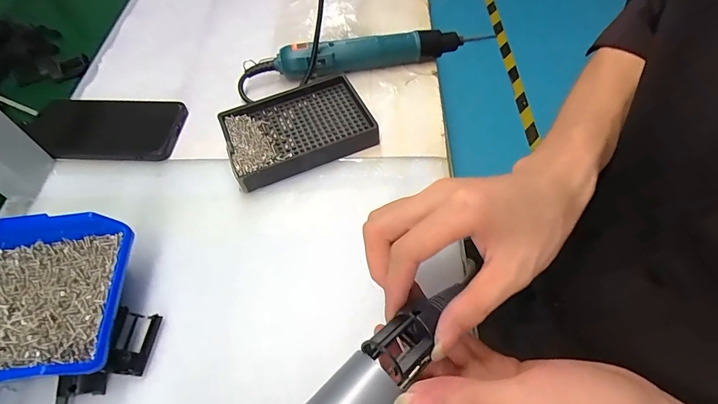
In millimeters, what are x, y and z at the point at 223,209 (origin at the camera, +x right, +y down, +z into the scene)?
(-123, 7, 355)

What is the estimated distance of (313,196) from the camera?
1.190 ft

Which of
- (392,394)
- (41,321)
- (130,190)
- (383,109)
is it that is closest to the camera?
(392,394)

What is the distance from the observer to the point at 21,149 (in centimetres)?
36.0

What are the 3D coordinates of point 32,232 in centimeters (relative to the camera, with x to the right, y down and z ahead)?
(-24.2, 2.3, 29.0)

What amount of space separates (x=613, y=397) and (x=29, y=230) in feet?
1.246

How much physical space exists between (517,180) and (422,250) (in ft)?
0.250

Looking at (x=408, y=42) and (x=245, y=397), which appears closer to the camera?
(x=245, y=397)

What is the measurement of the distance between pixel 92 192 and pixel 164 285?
0.432ft

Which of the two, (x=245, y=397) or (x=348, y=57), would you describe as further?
(x=348, y=57)

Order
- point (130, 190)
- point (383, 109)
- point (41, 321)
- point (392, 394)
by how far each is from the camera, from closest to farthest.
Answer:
point (392, 394) < point (41, 321) < point (130, 190) < point (383, 109)

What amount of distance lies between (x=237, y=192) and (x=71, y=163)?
0.591ft

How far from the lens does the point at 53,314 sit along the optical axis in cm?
26.9

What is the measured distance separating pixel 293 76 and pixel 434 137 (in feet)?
0.557

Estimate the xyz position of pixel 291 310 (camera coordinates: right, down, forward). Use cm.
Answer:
(-5.4, 8.6, 30.9)

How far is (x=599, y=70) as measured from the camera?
1.060 ft

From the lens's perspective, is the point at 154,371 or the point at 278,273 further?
the point at 278,273

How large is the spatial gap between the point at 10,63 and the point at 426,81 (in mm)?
511

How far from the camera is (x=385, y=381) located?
0.210 m

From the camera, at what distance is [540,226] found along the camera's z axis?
0.726 ft

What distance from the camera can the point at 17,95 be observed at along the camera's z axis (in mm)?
496

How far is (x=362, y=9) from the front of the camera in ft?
1.718

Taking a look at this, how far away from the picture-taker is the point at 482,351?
0.824ft
